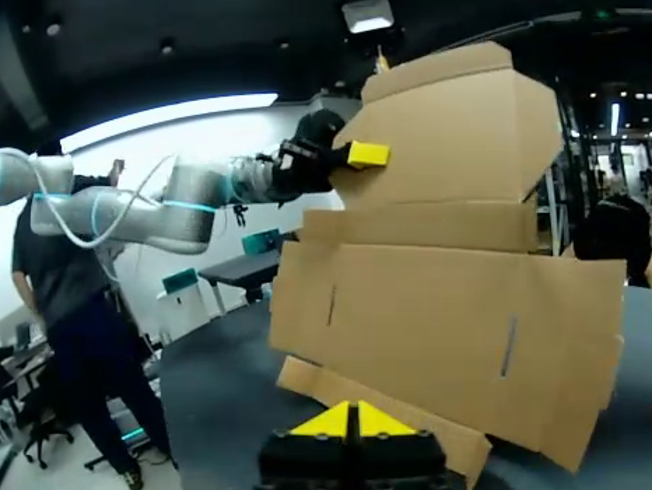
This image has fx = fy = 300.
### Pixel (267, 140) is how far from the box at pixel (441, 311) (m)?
3.620 m

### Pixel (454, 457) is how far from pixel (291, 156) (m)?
0.352 m

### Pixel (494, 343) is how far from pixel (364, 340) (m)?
0.133 m

